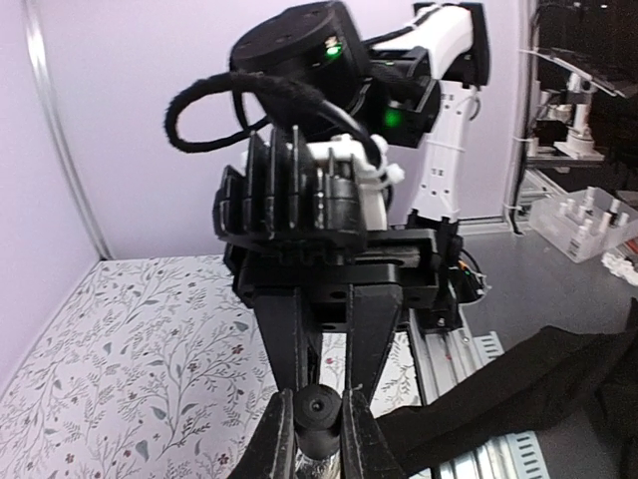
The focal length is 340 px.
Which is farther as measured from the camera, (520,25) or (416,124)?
(520,25)

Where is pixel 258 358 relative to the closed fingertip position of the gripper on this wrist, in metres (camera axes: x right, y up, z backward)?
(-0.084, -0.129, -0.376)

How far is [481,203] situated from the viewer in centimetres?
69.7

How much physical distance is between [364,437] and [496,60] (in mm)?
690

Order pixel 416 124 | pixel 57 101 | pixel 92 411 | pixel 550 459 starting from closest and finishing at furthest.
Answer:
pixel 416 124 < pixel 550 459 < pixel 92 411 < pixel 57 101

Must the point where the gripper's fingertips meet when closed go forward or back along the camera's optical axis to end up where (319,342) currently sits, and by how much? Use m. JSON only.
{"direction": "forward", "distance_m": 0.075}

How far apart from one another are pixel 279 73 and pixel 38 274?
0.73m

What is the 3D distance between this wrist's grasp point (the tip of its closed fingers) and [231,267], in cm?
8.3

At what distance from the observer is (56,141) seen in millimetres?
617

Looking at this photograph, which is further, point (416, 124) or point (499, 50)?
point (499, 50)

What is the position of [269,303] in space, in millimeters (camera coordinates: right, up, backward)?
(-19, -29, -138)

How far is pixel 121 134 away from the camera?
0.63 m

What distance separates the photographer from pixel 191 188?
2.287 ft

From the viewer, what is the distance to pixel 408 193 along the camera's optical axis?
0.68 metres

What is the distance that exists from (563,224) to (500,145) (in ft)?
0.70

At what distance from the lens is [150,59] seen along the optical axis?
0.55m

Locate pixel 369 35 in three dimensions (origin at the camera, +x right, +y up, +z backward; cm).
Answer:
(9.5, 35.7, -53.3)

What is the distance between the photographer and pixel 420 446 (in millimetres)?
289

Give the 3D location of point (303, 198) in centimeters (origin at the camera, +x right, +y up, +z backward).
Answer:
(-0.3, 0.8, -7.3)

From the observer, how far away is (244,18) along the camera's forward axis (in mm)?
517

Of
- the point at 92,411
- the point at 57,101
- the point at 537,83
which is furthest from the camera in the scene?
the point at 57,101

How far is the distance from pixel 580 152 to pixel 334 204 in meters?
1.34

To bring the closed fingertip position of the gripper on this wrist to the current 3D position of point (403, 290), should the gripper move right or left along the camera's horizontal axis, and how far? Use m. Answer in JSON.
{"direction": "right", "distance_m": 0.040}

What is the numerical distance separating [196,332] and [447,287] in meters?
0.42

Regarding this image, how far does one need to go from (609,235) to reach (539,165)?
536 millimetres

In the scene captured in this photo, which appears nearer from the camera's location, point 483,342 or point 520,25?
point 483,342

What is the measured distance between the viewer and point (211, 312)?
562mm
